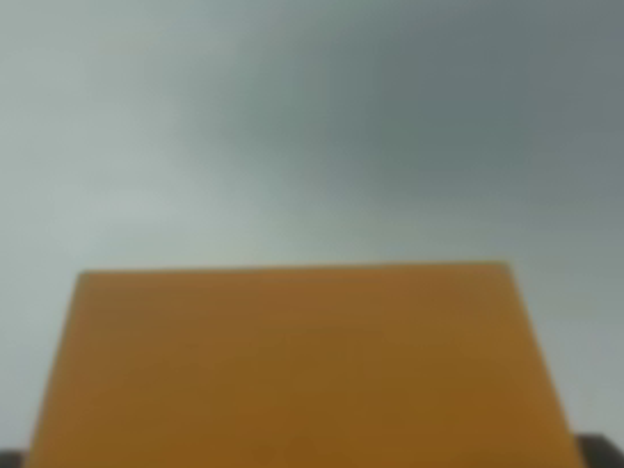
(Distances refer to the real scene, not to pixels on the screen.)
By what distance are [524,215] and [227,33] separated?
0.050 metres

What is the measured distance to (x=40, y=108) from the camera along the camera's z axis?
0.657 ft

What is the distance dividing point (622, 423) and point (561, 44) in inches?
2.22

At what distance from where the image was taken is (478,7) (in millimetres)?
193

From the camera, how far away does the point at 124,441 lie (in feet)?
0.370

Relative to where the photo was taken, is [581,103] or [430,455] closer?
[430,455]

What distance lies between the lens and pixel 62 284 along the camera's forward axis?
208mm

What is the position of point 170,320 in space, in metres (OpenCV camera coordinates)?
(-0.013, 0.008, 0.130)

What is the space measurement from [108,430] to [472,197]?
0.097 m

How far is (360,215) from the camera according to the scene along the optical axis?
0.202 meters

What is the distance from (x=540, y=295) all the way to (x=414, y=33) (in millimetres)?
42

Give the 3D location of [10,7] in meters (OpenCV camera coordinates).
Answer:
(-0.043, -0.032, 0.197)

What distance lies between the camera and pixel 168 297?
133mm

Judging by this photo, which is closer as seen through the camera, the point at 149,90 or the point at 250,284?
the point at 250,284

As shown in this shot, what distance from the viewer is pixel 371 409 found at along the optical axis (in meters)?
0.118

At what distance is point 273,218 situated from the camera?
20.3 cm

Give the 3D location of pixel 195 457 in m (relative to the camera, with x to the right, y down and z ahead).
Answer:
(-0.009, 0.018, 0.111)

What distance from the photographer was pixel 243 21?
0.195 meters
